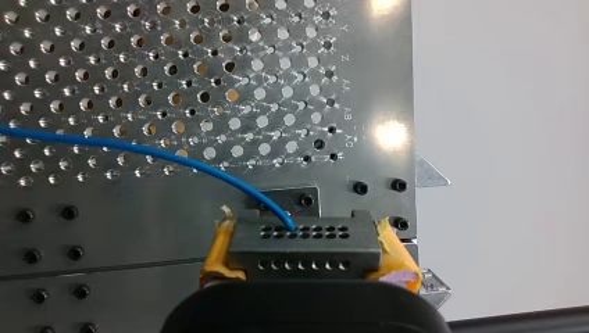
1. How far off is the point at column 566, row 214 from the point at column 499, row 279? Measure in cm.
Around 7.9 centimeters, point to point.
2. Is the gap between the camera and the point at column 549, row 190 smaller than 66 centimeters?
yep
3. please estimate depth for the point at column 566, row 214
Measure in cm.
Roughly 35.6 centimeters.
